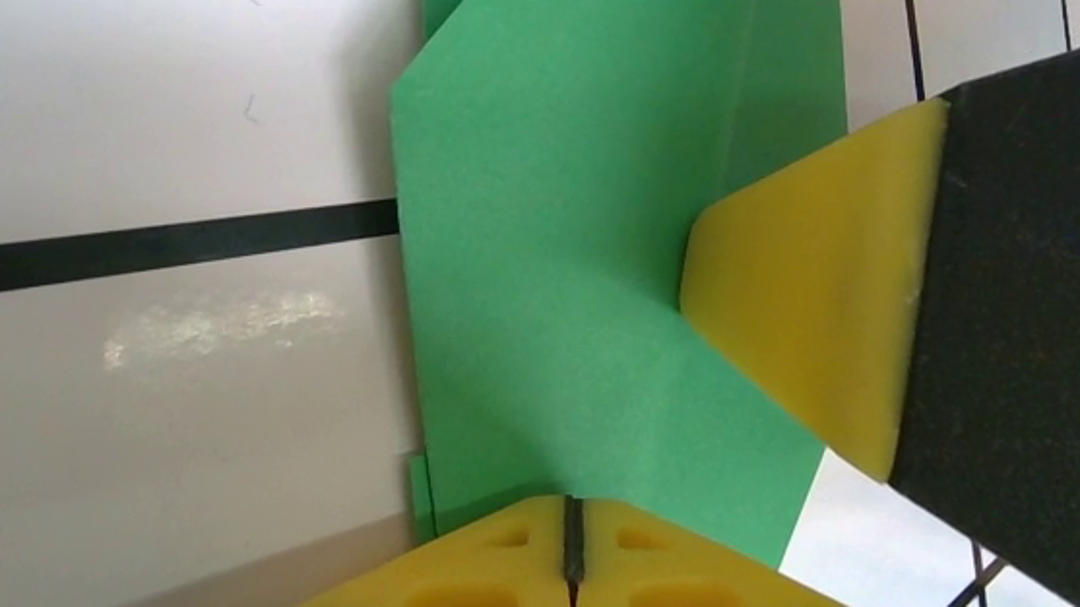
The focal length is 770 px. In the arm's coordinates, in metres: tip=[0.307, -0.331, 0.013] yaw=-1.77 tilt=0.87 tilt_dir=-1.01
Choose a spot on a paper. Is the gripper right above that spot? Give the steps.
Paper: pixel (567, 218)
Where the gripper would land: (543, 528)
Error right in the image ~ -0.002 m
Error up in the image ~ 0.039 m
Image right, in the arm's axes = (cos(yaw), sin(yaw)) = (cos(-1.77), sin(-1.77)) = (-0.198, -0.980)
Image up, in the arm's axes = (-sin(yaw), cos(yaw)) = (0.980, -0.198)
Move = error right * image right + error up * image up = -0.002 * (-0.198, -0.980) + 0.039 * (0.980, -0.198) = (0.039, -0.006) m
New position = tip + move = (0.307, -0.331) + (0.039, -0.006) = (0.346, -0.337) m
Length of the move = sqrt(0.039**2 + (-0.006)**2) = 0.039 m
Lined up (within 0.02 m)? 0.039 >= 0.02, so no
